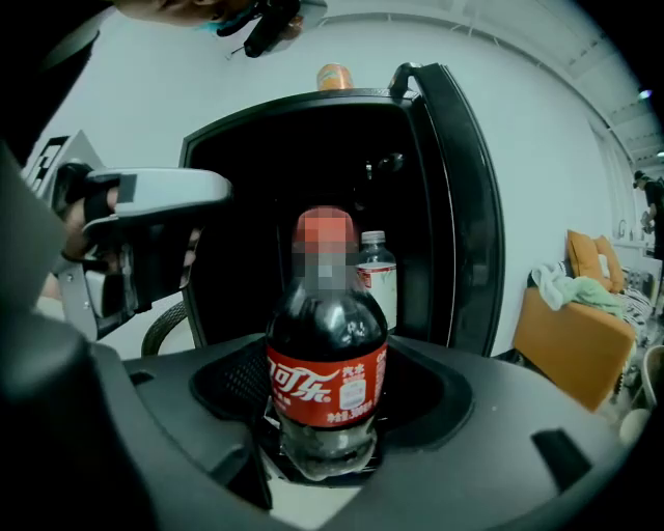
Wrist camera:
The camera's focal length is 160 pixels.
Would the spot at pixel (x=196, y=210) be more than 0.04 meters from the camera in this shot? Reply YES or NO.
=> YES
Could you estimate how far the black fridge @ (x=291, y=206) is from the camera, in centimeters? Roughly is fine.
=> 47 centimeters
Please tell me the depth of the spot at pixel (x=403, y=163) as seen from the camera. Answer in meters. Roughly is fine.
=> 0.18 meters
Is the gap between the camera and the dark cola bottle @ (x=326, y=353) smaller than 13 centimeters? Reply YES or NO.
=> YES
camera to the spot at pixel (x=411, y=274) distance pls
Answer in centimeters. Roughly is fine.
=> 21 centimeters
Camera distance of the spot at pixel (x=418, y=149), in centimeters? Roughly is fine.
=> 15 centimeters
